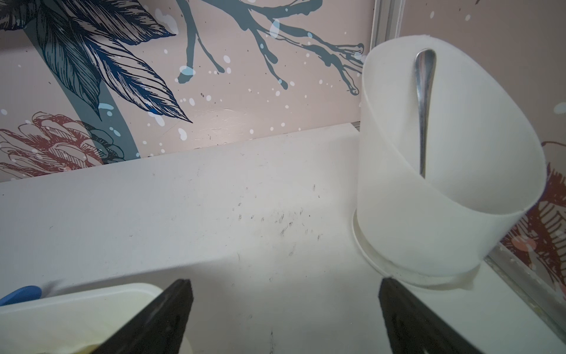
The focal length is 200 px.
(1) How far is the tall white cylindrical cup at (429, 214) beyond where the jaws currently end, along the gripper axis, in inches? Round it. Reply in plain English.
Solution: The forward distance from the fingertips along the gripper's axis to the tall white cylindrical cup at (429, 214) is 2 inches.
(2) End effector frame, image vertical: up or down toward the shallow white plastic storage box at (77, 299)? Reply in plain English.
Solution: For pointing at the shallow white plastic storage box at (77, 299), the required shift in the wrist image is down.
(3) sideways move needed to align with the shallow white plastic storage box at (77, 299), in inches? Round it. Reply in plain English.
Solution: The off-center distance of the shallow white plastic storage box at (77, 299) from the gripper centerline is 6 inches to the left.
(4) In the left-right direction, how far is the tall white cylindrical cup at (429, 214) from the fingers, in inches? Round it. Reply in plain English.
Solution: The lateral move that lines the hand up with the tall white cylindrical cup at (429, 214) is 4 inches to the right.
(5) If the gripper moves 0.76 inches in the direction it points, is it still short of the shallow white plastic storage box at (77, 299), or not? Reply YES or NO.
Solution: YES
